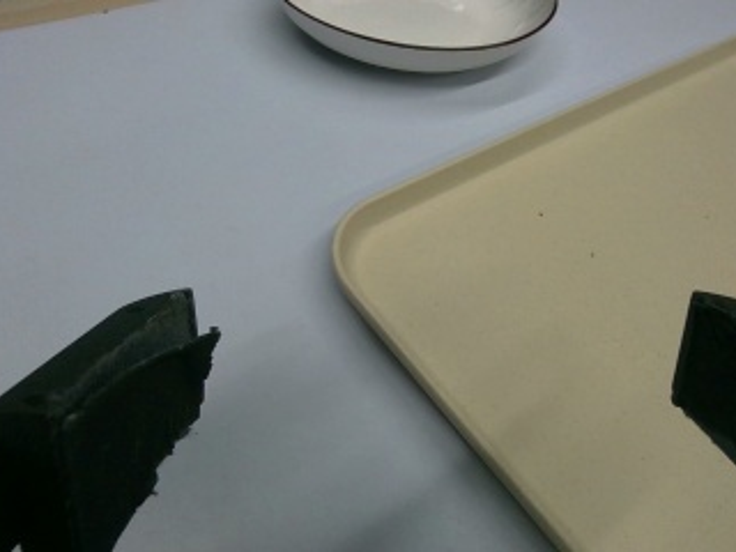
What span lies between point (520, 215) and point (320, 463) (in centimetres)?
14.3

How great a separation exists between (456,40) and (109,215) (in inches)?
9.63

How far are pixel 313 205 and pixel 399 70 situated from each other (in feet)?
0.351

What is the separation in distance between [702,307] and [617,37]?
0.357m

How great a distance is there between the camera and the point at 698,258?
0.721 ft

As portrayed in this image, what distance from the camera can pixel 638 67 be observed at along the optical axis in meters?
0.333

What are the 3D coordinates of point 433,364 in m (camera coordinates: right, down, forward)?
(0.024, 0.032, 0.181)

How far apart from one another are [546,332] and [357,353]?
0.243 ft

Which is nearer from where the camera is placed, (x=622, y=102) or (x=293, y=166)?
(x=293, y=166)

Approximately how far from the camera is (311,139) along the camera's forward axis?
0.869 ft

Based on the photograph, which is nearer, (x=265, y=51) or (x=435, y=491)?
(x=435, y=491)

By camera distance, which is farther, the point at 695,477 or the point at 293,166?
the point at 293,166

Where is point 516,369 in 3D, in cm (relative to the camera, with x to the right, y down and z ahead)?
(5.5, 3.4, 18.2)

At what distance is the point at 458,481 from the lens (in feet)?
0.521

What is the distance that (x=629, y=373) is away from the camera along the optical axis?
0.182 metres

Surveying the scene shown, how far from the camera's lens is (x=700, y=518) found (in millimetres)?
152

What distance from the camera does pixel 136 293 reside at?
0.201 metres

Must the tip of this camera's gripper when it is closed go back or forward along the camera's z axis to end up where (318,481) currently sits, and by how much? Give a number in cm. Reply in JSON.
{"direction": "forward", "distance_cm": 4.6}

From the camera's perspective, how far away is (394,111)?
0.284 meters

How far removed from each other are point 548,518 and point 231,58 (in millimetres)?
296

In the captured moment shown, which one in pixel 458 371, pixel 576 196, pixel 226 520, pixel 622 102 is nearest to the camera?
pixel 226 520

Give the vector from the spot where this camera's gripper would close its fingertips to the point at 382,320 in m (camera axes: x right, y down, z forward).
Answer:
(-0.010, 0.009, 0.070)

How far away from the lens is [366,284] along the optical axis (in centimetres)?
20.3

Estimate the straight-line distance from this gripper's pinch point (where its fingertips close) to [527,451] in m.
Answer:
0.080

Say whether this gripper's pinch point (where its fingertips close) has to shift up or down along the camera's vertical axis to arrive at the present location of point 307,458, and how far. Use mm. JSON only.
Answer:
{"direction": "down", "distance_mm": 52}

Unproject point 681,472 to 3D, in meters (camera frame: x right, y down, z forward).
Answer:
(0.105, 0.066, 0.160)

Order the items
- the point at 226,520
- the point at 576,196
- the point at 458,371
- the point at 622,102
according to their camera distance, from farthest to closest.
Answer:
the point at 622,102 → the point at 576,196 → the point at 458,371 → the point at 226,520
